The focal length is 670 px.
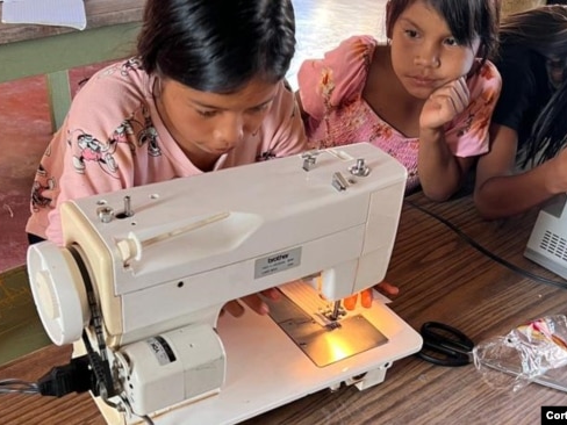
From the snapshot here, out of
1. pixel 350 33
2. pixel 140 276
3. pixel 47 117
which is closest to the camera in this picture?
pixel 140 276

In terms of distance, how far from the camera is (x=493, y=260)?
111cm

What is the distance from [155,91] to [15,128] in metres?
2.48

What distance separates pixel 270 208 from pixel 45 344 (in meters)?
0.50

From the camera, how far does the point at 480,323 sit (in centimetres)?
96

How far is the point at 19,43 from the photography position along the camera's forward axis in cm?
177

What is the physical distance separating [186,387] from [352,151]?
356mm

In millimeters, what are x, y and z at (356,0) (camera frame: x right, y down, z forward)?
(619, -1809, 5684)

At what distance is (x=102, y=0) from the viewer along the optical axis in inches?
79.1

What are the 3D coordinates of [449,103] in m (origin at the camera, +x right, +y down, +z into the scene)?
(0.28, -0.19, 1.14)

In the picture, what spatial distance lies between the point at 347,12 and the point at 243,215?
16.1 ft

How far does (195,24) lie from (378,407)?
0.51 meters

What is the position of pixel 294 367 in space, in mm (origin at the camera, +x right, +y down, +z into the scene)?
(13, 187, 801)

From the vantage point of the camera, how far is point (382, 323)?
88cm

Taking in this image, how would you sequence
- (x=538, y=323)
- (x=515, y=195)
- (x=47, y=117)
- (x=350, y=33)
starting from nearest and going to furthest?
(x=538, y=323)
(x=515, y=195)
(x=47, y=117)
(x=350, y=33)

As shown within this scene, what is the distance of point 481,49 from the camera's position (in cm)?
126

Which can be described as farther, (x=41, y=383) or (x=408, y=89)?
(x=408, y=89)

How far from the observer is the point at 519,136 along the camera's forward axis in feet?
4.39

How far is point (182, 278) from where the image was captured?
0.66 m

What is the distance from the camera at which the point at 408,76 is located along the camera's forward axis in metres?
1.25

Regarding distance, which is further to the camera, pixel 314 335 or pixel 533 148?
pixel 533 148

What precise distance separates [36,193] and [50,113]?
2.06 metres

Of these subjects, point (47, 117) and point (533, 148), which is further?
point (47, 117)
